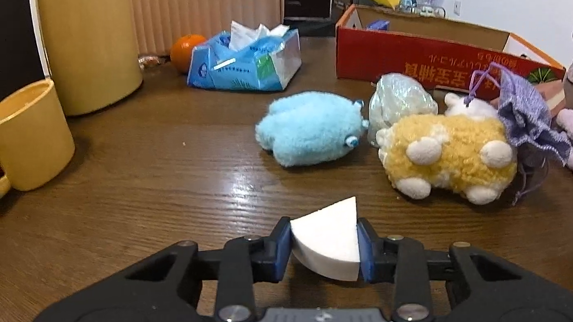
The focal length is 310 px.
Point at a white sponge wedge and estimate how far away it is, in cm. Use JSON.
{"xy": [325, 237], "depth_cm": 13.8}
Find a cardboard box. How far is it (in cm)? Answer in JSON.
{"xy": [438, 51], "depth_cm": 34.9}
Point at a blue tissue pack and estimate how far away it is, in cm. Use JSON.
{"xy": [270, 60], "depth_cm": 33.6}
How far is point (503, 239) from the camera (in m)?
0.179
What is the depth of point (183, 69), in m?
0.398
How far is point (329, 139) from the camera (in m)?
0.227
